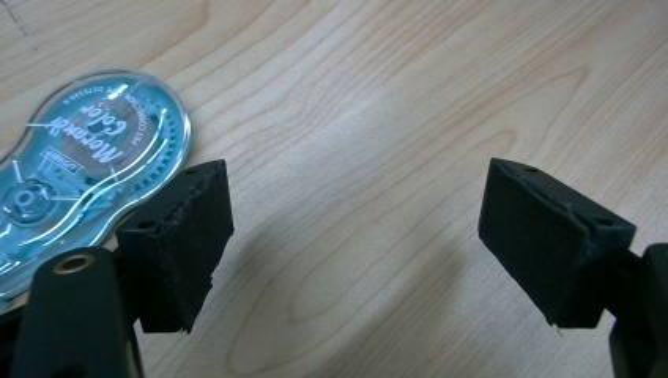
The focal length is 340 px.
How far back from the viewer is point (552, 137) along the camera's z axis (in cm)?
12.9

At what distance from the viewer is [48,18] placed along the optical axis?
144 millimetres

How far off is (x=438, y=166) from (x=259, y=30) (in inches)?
3.69

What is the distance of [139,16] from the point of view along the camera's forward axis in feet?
0.480

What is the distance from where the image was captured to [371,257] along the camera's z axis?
0.358ft

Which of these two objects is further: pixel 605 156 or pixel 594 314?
pixel 605 156

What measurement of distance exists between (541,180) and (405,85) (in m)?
0.070

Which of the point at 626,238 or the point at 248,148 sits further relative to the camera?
the point at 248,148

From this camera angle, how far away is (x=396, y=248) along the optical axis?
11.1 centimetres

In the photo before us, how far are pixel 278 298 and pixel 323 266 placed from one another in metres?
0.017

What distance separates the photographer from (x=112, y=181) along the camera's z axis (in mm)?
104

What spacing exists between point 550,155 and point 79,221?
0.160 metres

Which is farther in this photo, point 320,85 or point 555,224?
point 320,85

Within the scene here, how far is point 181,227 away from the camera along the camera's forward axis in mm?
70

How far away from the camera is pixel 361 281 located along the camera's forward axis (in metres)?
0.106

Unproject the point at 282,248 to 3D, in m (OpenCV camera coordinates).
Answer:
(-0.016, 0.019, 0.109)

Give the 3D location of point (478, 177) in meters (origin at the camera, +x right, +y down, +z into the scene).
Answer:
(0.051, -0.004, 0.121)

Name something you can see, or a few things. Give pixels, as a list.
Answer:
- clear blue correction tape dispenser [74,167]
